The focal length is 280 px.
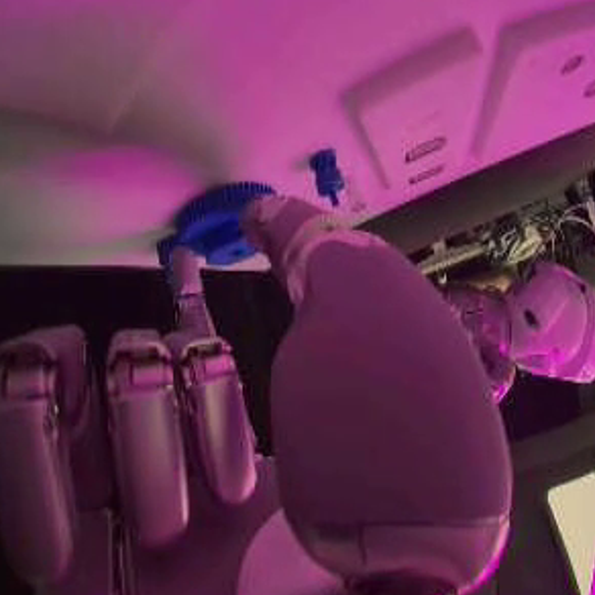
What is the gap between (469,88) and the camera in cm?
9.4

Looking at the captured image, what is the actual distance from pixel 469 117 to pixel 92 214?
0.617 ft

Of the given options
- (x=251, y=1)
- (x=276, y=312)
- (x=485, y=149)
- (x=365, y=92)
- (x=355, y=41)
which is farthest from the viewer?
(x=276, y=312)

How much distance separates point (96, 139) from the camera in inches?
2.62

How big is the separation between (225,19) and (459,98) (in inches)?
3.98

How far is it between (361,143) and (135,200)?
0.361 feet

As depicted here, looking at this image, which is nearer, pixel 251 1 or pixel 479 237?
pixel 251 1

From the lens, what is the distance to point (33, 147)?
0.054 metres

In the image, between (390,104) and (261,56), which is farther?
(390,104)

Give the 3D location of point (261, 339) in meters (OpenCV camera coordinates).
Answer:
(-0.117, 0.110, 0.896)

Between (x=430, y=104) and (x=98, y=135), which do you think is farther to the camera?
(x=430, y=104)

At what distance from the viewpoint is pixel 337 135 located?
0.383 ft

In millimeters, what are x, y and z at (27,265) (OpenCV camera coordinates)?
(-154, -16, 109)

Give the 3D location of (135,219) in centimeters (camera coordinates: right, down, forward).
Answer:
(-8.1, -3.3, 12.2)

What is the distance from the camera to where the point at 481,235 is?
49.55 inches

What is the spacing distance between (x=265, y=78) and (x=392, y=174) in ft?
0.340

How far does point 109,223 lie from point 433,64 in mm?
151

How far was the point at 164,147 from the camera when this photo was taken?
86 mm

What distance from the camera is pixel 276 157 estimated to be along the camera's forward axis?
0.392ft

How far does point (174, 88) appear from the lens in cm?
6.4

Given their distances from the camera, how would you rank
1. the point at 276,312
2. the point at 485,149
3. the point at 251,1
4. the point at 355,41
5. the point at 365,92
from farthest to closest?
the point at 276,312 > the point at 485,149 > the point at 365,92 > the point at 355,41 > the point at 251,1

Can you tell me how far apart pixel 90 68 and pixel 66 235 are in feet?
0.303

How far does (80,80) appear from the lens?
1.80 inches
